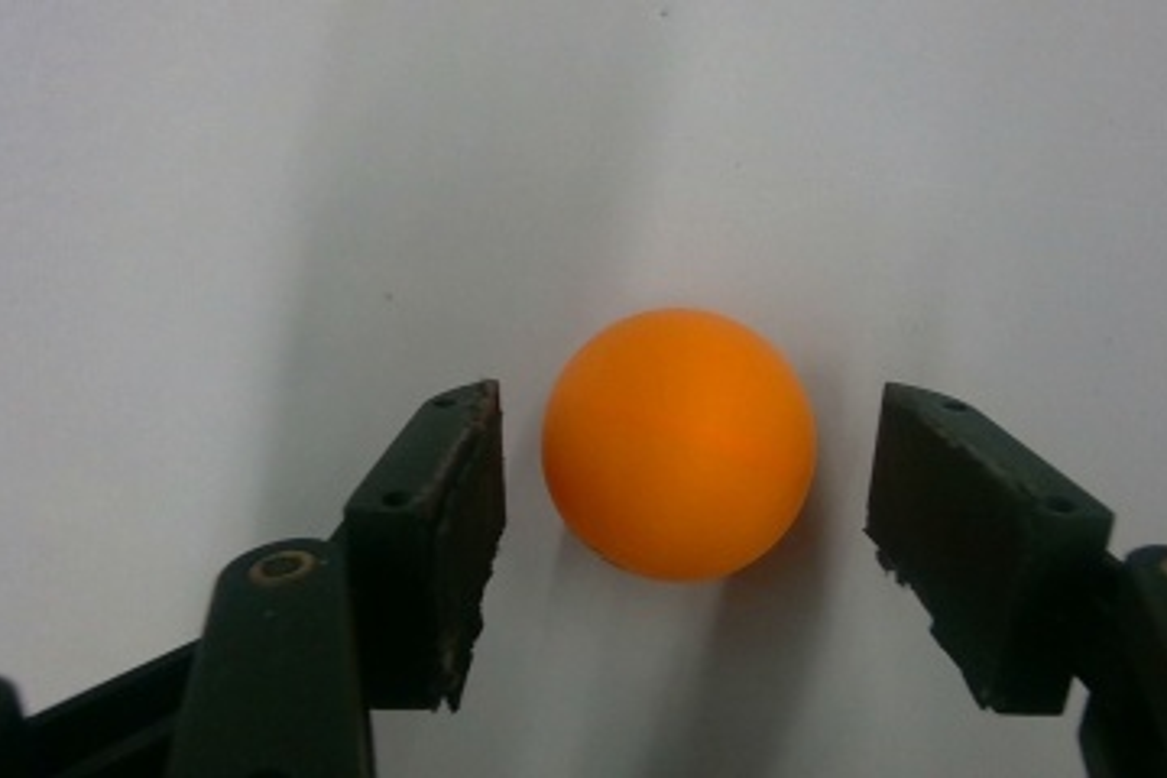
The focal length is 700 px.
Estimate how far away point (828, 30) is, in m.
0.123
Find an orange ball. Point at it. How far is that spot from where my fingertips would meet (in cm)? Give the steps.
Where the fingertips would meet: pixel (692, 429), depth: about 11.2 cm
Orange ball: pixel (679, 423), depth: about 8.8 cm
Forward = object depth - fingertip depth = 8.8 - 11.2 = -2.4 cm
Right of the fingertips: about -0.4 cm
Down from the fingertips: about -0.2 cm
Distance = sqrt(forward^2 + right^2 + down^2) = sqrt((-2.4)^2 + (-0.4)^2 + (-0.2)^2) = 2.4 cm
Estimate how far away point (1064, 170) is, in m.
0.118
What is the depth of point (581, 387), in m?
0.095
